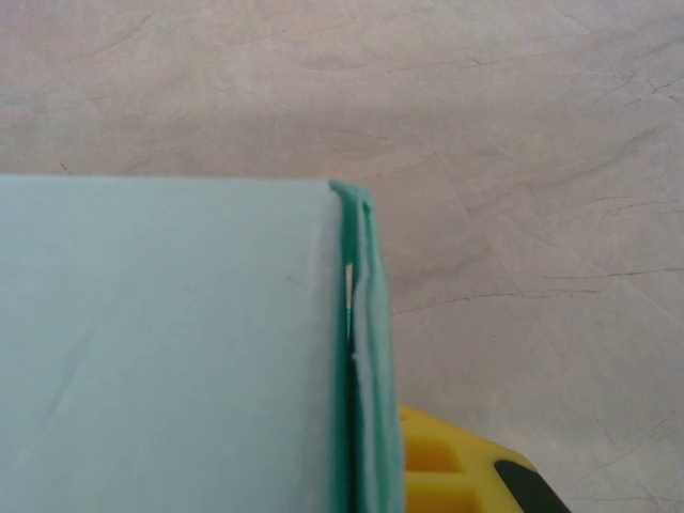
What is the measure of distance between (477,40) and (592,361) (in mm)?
183

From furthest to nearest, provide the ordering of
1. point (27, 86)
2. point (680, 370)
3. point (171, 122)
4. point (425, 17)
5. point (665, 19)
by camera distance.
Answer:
point (27, 86)
point (171, 122)
point (425, 17)
point (665, 19)
point (680, 370)

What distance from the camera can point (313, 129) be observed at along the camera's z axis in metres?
0.245

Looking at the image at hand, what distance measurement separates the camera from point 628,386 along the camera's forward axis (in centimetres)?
16.1

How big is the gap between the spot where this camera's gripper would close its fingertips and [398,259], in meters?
0.119

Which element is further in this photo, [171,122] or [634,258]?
[171,122]

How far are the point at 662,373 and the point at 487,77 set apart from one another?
0.164 metres

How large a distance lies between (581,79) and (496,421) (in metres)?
0.176

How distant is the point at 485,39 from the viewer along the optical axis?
0.239 metres

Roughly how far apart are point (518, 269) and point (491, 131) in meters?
0.076

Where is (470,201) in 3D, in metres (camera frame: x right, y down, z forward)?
(0.065, -0.028, 0.204)

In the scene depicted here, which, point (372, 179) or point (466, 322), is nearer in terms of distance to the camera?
point (466, 322)

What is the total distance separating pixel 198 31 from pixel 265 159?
5.42 inches

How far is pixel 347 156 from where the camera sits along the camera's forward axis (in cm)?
23.2

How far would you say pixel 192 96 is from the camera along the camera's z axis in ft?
0.921

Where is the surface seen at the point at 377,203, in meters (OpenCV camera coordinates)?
(0.021, -0.028, 0.217)

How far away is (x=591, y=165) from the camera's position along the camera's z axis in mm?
196

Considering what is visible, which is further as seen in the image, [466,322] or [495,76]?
[495,76]

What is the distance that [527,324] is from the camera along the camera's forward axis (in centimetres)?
17.8

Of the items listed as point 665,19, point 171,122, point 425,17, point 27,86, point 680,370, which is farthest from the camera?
point 27,86

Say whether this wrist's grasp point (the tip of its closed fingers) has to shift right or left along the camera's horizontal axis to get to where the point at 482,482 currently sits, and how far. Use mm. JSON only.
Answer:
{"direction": "right", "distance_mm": 18}

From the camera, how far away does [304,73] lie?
0.264 meters

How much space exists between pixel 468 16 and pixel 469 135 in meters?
0.085

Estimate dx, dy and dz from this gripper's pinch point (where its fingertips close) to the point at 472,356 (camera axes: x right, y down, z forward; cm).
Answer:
(5.6, 0.7, 8.6)

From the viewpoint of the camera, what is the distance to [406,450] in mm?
71

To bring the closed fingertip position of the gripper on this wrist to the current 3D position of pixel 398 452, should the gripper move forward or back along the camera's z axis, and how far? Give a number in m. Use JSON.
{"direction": "back", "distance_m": 0.022}

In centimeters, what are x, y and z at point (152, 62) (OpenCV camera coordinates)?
(-13.6, -14.4, 30.6)
